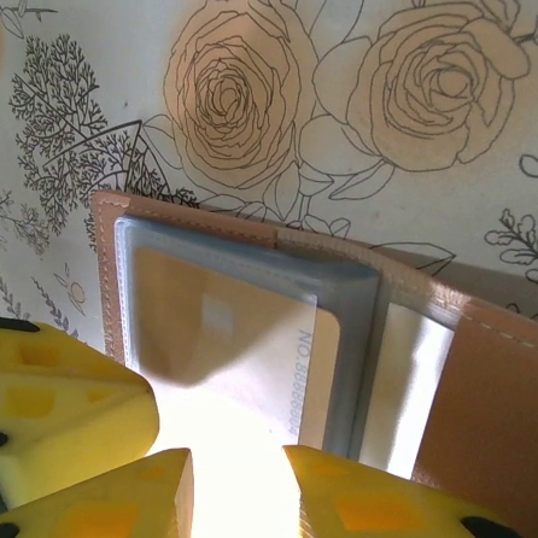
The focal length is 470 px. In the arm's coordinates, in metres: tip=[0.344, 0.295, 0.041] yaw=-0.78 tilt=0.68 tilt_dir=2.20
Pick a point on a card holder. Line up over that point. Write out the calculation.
Card holder: pixel (519, 434)
Spot straight below the gripper: (274, 435)
Error right in the picture ≈ 0.044 m
Error up in the picture ≈ 0.018 m
Picture right, in the arm's axes = (cos(yaw), sin(yaw)) = (cos(-0.78), sin(-0.78)) = (0.711, -0.703)
Picture up, in the arm's axes = (-sin(yaw), cos(yaw)) = (0.703, 0.711)
Move = error right × picture right + error up × picture up = 0.044 × (0.711, -0.703) + 0.018 × (0.703, 0.711) = (0.044, -0.018) m
Target = tip + move = (0.344, 0.295) + (0.044, -0.018) = (0.388, 0.277) m
Length of the move = √(0.044² + (-0.018)²) = 0.048 m
Lined up before the move (within 0.02 m)? 0.048 ≥ 0.02, so no
